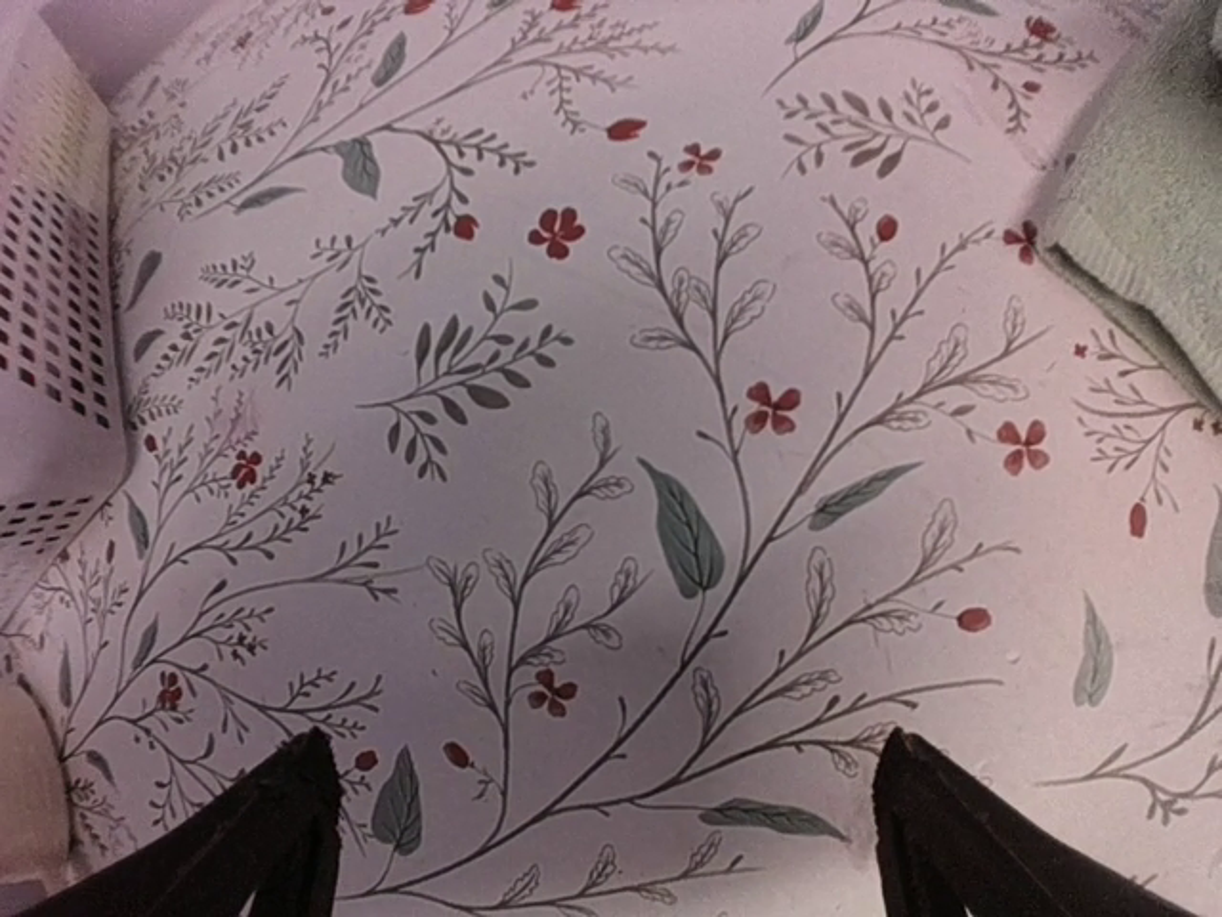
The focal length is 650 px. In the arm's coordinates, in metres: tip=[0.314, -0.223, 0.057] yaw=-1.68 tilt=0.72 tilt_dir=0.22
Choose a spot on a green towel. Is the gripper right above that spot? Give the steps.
Green towel: at (1135, 230)
Spot straight below the gripper: (667, 720)
Error right in the picture ≈ 0.130 m
Error up in the picture ≈ 0.113 m
Picture right, in the arm's axes = (cos(yaw), sin(yaw)) = (cos(-1.68), sin(-1.68)) = (-0.109, -0.994)
Picture up, in the arm's axes = (-sin(yaw), cos(yaw)) = (0.994, -0.109)
Move = error right · picture right + error up · picture up = 0.130 · (-0.109, -0.994) + 0.113 · (0.994, -0.109) = (0.098, -0.142) m
Target = tip + move = (0.314, -0.223) + (0.098, -0.142) = (0.412, -0.365) m
Distance to move = √(0.098² + (-0.142)²) = 0.173 m
Lined up (within 0.02 m)? 0.173 ≥ 0.02, so no
